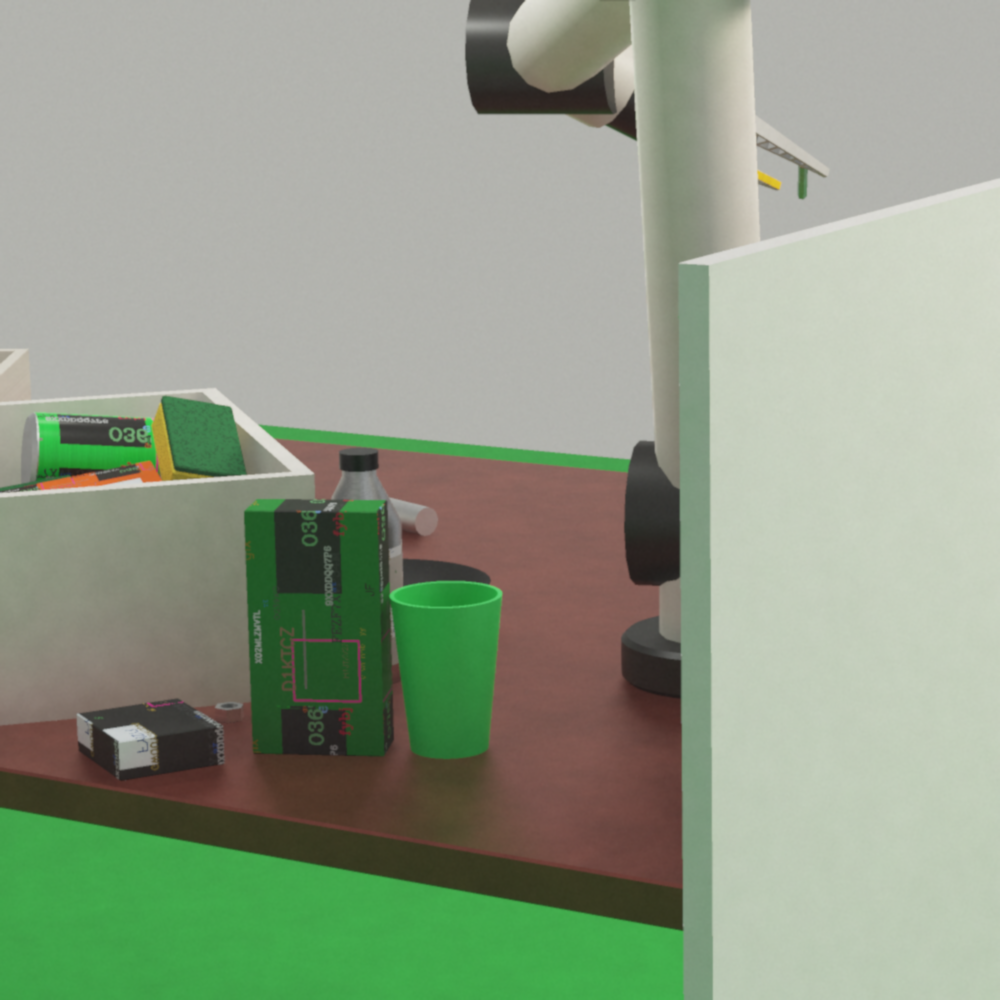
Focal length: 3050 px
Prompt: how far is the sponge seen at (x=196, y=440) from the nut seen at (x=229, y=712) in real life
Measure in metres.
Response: 0.27

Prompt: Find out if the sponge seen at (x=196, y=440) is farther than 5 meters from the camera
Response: No

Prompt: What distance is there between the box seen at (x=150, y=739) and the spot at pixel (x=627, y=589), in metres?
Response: 0.63

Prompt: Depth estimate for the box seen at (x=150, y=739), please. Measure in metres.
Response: 2.10

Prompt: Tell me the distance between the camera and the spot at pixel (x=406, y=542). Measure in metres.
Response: 2.80

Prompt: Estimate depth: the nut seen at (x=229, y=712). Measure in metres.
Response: 2.22

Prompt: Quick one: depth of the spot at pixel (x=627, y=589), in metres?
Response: 2.61

